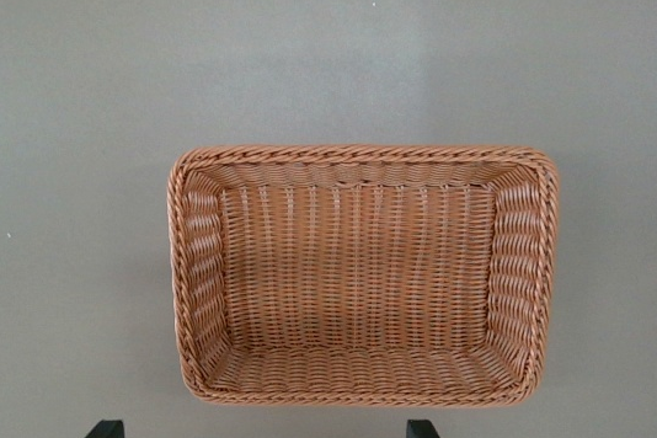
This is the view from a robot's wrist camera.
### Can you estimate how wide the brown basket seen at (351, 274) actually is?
0.237 meters

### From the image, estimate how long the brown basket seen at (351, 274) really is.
0.339 meters

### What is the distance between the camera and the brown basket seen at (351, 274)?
0.488 meters

